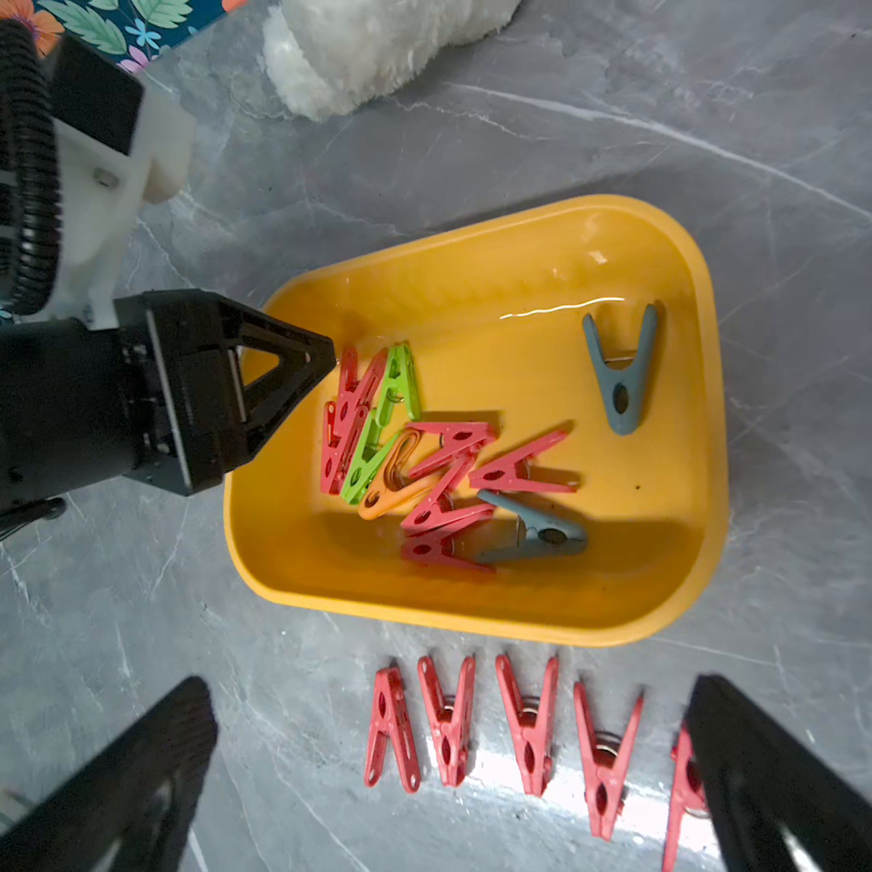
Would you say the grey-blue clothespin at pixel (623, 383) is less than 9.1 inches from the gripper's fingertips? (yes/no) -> Yes
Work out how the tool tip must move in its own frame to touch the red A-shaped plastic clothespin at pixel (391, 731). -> 1.0 inches to the left, 6.4 inches down, 4.0 inches forward
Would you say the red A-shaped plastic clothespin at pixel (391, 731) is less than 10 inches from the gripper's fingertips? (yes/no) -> Yes
